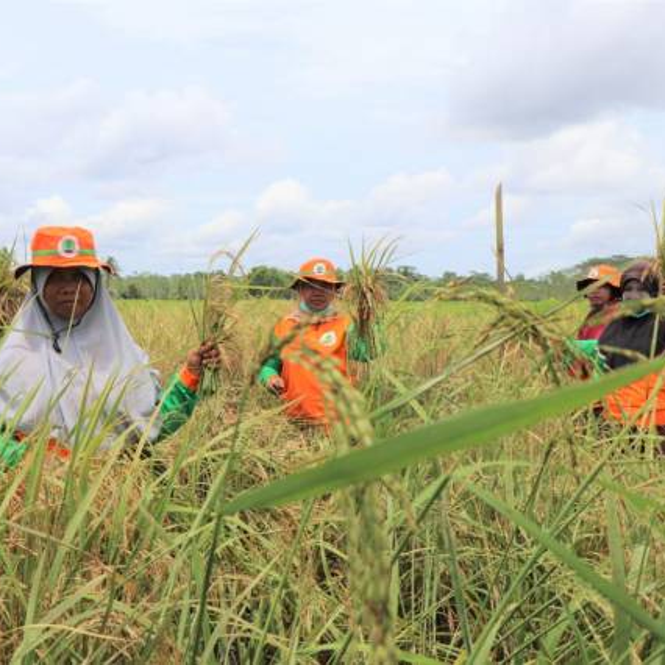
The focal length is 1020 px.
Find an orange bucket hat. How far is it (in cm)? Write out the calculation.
Pixel: (63, 250)
Edges: (32, 250), (96, 250)
Size in pixels = 96 − 32 = 64 px
Real size ≈ 19.1 cm
Depth = focal length × real size ÷ size in pixels = 1020 × 19.1 ÷ 64 = 304.4 cm
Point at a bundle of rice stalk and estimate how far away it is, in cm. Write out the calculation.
Pixel: (220, 308)
Edges: (203, 394), (253, 231)
Size in pixels = √((253 − 203)² + (394 − 231)²) = 170 px
Real size ≈ 41.7 cm
Depth = focal length × real size ÷ size in pixels = 1020 × 41.7 ÷ 170 = 250.2 cm
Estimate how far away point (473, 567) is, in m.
2.290
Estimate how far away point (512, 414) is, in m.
1.202
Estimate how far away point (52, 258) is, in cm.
304.3
